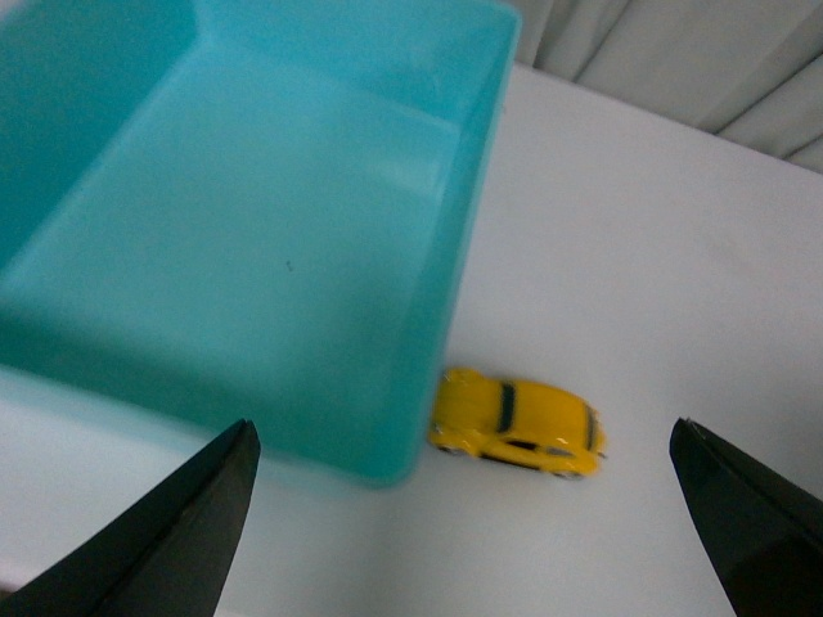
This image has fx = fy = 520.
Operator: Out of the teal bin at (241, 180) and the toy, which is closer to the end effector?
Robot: the toy
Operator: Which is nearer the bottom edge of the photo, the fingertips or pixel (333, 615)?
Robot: pixel (333, 615)
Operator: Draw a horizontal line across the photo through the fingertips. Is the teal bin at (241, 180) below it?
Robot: no
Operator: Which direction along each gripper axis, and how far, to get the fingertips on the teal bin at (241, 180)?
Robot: 129 mm to the left, then 29 mm down, then 286 mm forward
